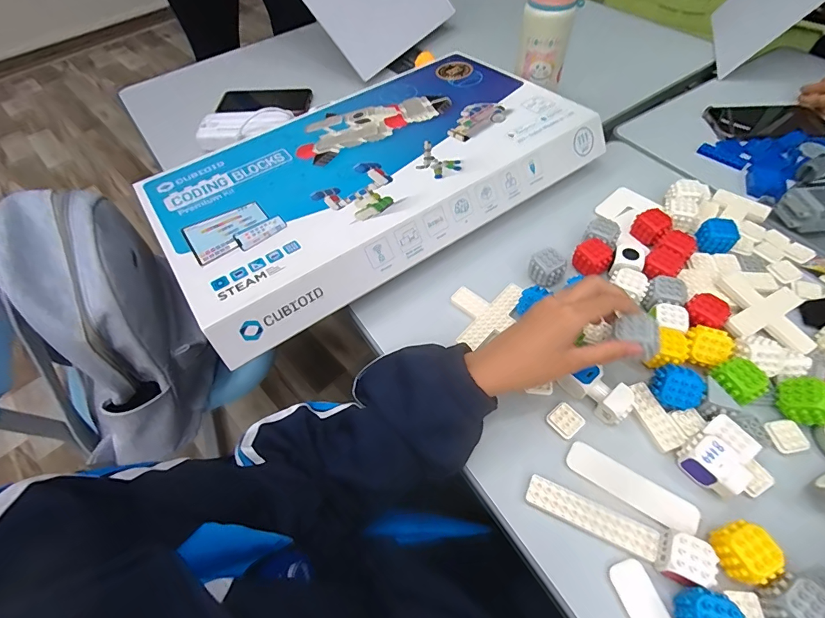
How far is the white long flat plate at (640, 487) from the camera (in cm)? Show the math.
Edge pixels: (567, 452), (698, 526)
Actual size ≈ 12.9 cm
Size in the image = √((698 - 567)² + (526 - 452)²) = 150 px
Focal length ≈ 410 px
Distance = focal length × actual size / size in the image = 410 × 12.9 / 150 = 35.3 cm
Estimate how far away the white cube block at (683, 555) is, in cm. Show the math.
Edge pixels: (658, 554), (718, 569)
Actual size ≈ 4.7 cm
Size in the image = √((718 - 658)² + (569 - 554)²) = 62 px
Distance = focal length × actual size / size in the image = 410 × 4.7 / 62 = 31.1 cm
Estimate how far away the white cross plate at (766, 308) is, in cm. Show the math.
Edge pixels: (717, 281), (814, 349)
Actual size ≈ 12.3 cm
Size in the image = √((814 - 717)² + (349 - 281)²) = 118 px
Distance = focal length × actual size / size in the image = 410 × 12.3 / 118 = 42.7 cm
